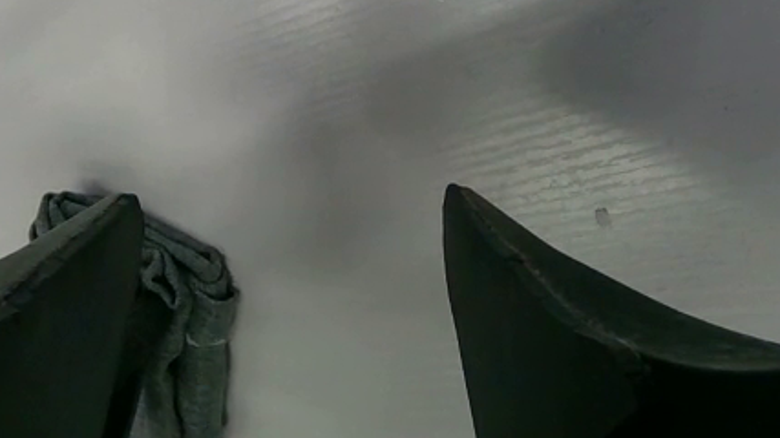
Prompt: gripper pushed 60 mm where it points... still short of the cloth @ [187, 309]? (Y/N)
Response: N

Prompt: How far left/right must the TCP travel to sit in line with the cloth @ [187, 309]? No need to be exact.
Response: 39 mm left

